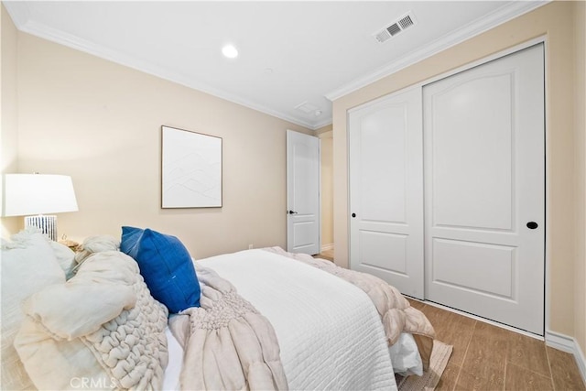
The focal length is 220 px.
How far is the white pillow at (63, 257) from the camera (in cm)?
97.9
